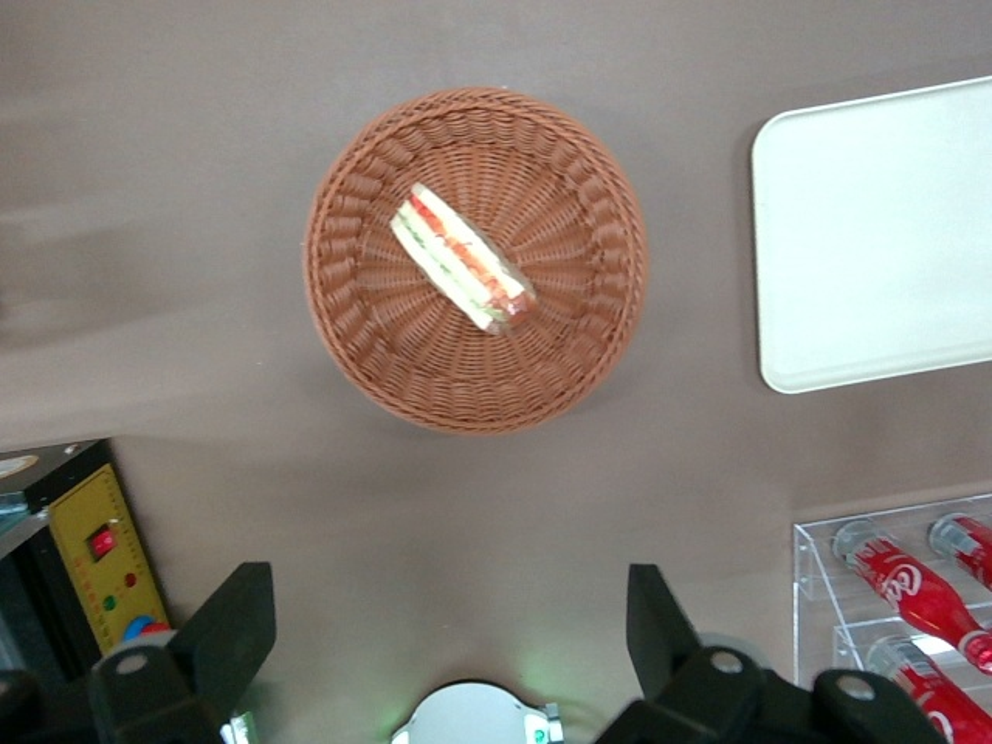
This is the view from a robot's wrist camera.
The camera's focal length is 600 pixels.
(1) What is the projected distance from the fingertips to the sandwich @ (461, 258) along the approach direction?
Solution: about 327mm
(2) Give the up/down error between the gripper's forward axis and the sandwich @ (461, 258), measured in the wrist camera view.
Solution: 95mm up
